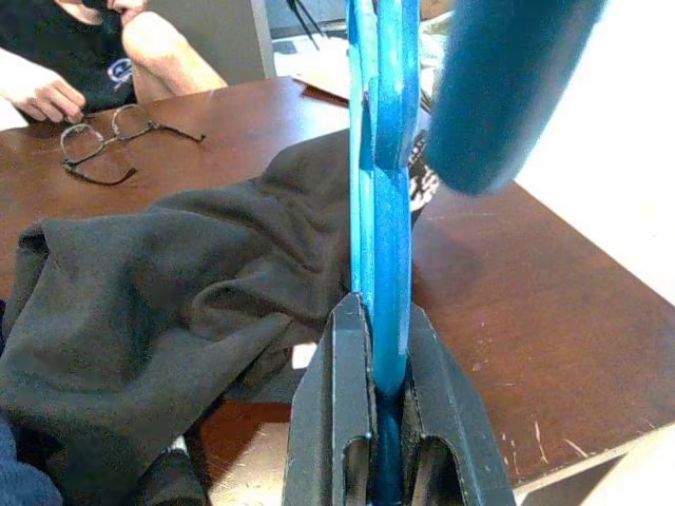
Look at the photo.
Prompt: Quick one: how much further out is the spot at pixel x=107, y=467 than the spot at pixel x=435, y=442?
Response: 0.121 meters

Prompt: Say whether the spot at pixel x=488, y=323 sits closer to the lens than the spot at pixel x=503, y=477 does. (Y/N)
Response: N

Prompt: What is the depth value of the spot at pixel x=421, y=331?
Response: 0.086 meters

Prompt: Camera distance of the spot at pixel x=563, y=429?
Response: 0.233 meters

